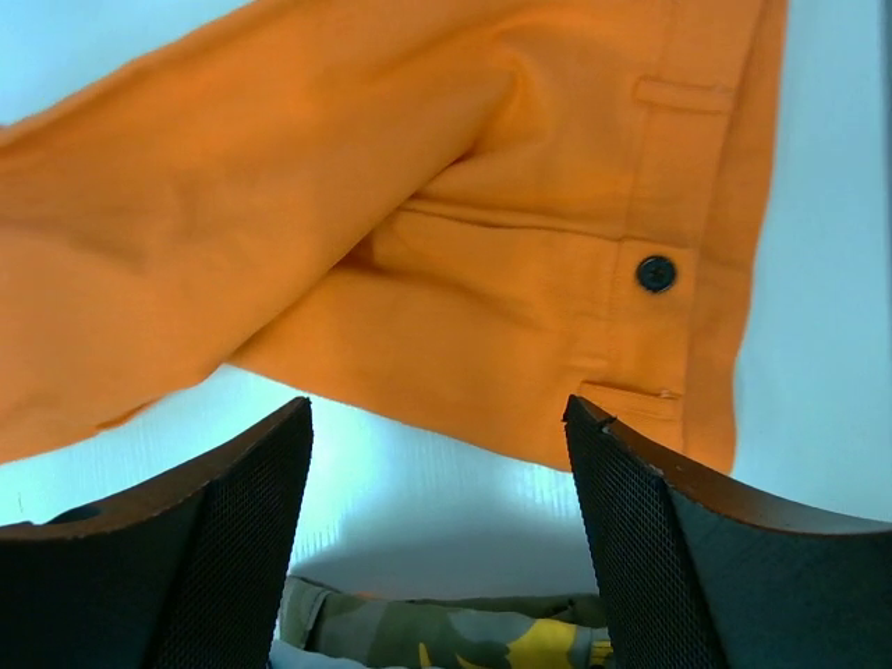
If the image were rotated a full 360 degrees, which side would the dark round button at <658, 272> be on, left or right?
Right.
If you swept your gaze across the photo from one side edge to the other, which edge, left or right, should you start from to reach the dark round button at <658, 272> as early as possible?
Right.
